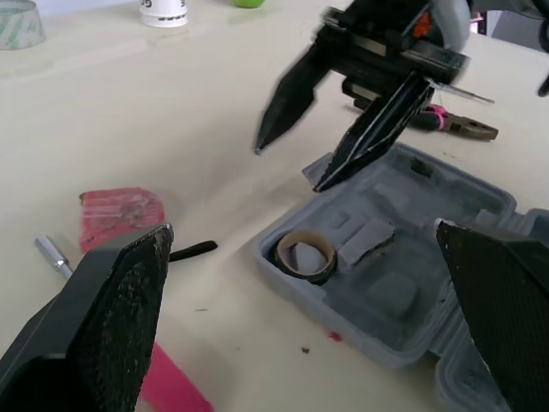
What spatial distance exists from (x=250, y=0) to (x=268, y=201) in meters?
0.569

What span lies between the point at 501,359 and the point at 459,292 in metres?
0.020

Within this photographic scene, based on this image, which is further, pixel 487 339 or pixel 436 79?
pixel 436 79

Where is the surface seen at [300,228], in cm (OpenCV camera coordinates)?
(1.7, 1.5, 26.3)

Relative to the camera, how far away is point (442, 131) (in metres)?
0.415

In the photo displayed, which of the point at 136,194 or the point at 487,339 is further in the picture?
the point at 136,194

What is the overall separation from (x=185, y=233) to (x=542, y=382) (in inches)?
9.11

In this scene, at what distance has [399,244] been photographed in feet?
0.865

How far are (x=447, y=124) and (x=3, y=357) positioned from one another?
0.434 meters

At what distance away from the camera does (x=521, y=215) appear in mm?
289

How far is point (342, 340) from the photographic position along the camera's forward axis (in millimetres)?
214

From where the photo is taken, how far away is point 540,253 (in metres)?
0.073

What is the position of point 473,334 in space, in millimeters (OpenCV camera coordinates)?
(44, 28, 88)

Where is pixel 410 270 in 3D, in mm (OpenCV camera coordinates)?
(85, 40, 247)

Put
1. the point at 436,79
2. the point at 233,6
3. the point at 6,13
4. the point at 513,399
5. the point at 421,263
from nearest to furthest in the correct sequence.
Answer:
the point at 513,399 < the point at 436,79 < the point at 421,263 < the point at 6,13 < the point at 233,6

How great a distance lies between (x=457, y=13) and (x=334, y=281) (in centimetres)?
15.5

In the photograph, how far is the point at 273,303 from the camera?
23.3 centimetres

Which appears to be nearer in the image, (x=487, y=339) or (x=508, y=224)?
(x=487, y=339)

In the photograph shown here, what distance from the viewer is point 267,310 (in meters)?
0.229

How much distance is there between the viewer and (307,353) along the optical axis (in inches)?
8.26

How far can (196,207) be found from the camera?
29.3 centimetres

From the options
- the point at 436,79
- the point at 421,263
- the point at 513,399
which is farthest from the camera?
the point at 421,263

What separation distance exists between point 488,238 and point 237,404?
0.152 meters
